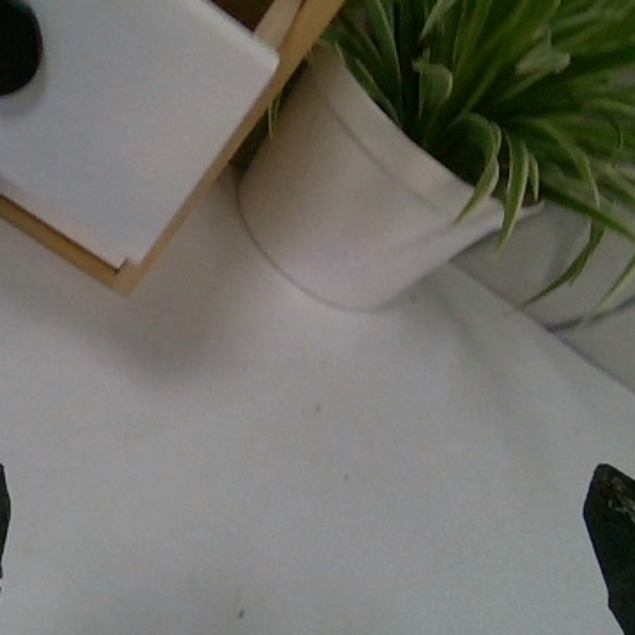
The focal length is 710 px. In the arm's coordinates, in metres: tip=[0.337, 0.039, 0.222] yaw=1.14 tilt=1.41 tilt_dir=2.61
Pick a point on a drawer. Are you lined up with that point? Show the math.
Drawer: at (103, 103)
Going straight down, the gripper lands: below the image
Error right in the image ≈ -0.038 m
Error up in the image ≈ 0.123 m
Image right, in the arm's axes = (cos(yaw), sin(yaw)) = (cos(1.14), sin(1.14)) = (0.418, 0.909)
Image up, in the arm's axes = (-sin(yaw), cos(yaw)) = (-0.909, 0.418)
Move = error right · image right + error up · image up = -0.038 · (0.418, 0.909) + 0.123 · (-0.909, 0.418) = (-0.128, 0.017) m
New position = tip + move = (0.337, 0.039) + (-0.128, 0.017) = (0.209, 0.056) m
Length of the move = √((-0.128)² + 0.017²) = 0.129 m
Lined up (within 0.02 m)? 0.129 ≥ 0.02, so no
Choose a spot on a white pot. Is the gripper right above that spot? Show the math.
White pot: at (359, 193)
Going straight down, the gripper lands: below the image
Error right in the image ≈ 0.126 m
Error up in the image ≈ 0.303 m
Image right, in the arm's axes = (cos(yaw), sin(yaw)) = (cos(1.14), sin(1.14)) = (0.418, 0.909)
Image up, in the arm's axes = (-sin(yaw), cos(yaw)) = (-0.909, 0.418)
Move = error right · image right + error up · image up = 0.126 · (0.418, 0.909) + 0.303 · (-0.909, 0.418) = (-0.223, 0.241) m
New position = tip + move = (0.337, 0.039) + (-0.223, 0.241) = (0.114, 0.280) m
Length of the move = √((-0.223)² + 0.241²) = 0.328 m
Lined up (within 0.02 m)? 0.328 ≥ 0.02, so no
